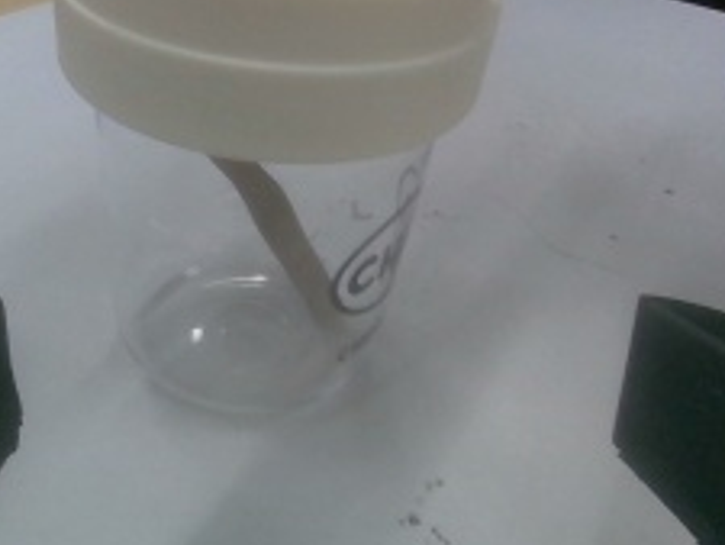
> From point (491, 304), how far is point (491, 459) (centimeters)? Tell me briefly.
Roughly 5.9cm.
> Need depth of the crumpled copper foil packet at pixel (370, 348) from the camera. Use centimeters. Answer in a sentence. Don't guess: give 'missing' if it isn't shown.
missing
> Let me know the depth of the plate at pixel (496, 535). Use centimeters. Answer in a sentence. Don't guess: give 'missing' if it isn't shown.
missing
